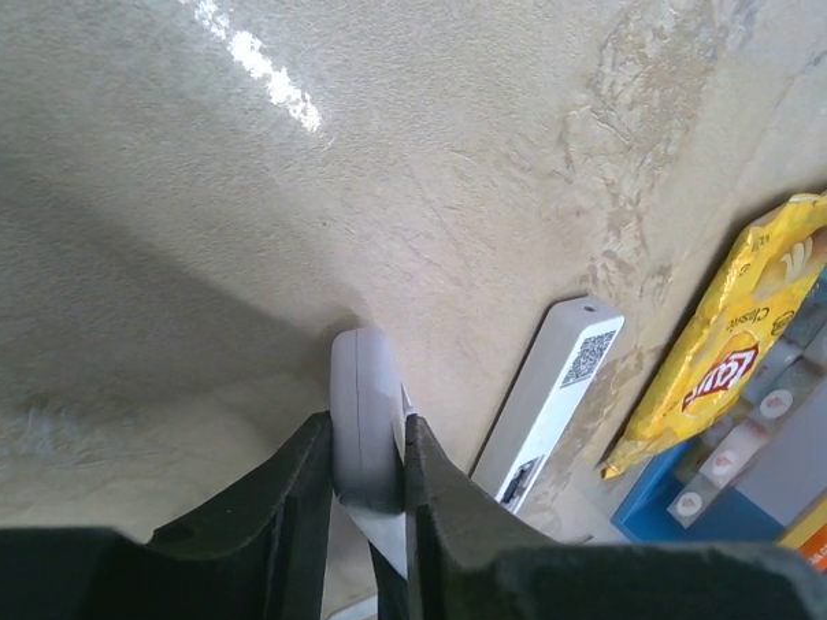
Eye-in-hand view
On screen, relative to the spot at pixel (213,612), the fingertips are higher.
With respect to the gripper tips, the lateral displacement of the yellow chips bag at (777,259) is 277 millimetres to the right.
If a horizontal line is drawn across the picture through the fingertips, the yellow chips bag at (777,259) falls above it.
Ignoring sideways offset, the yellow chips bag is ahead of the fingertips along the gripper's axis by 204 millimetres.
